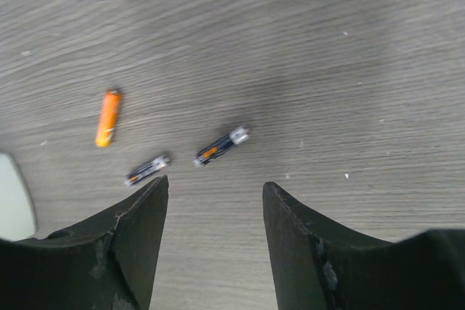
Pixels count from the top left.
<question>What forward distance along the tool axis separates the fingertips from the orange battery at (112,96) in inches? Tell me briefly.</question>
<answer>The orange battery at (112,96) is 2.6 in ahead.</answer>
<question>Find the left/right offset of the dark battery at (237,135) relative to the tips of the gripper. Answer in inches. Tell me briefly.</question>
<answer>Best guess: 0.5 in right.</answer>
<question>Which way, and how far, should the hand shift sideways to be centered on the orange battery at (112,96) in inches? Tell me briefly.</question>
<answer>It comes to 2.7 in left.</answer>
